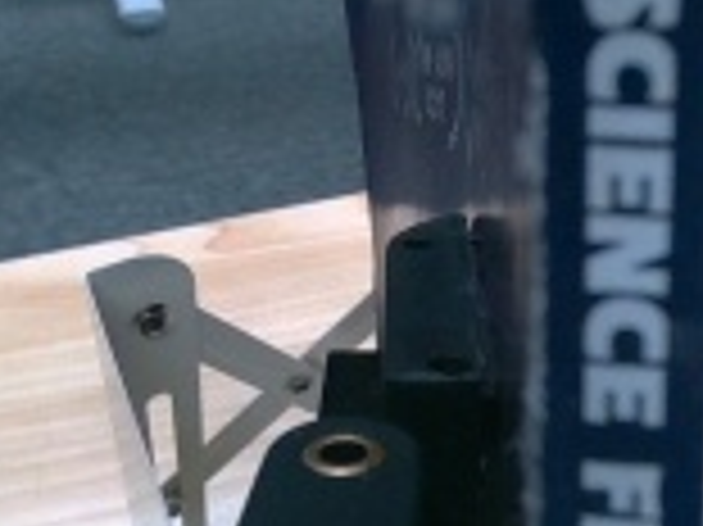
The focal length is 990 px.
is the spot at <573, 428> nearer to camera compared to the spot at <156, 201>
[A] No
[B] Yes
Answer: [B]
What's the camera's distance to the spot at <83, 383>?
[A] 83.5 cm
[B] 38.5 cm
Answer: [B]
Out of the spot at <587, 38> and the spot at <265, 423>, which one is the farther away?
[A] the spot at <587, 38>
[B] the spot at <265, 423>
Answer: [B]
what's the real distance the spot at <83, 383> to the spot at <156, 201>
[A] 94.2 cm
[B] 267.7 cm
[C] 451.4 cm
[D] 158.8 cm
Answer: [A]
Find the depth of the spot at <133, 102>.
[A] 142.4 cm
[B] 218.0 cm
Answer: [A]
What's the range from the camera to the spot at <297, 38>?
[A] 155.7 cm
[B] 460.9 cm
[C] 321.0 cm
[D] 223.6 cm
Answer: [A]
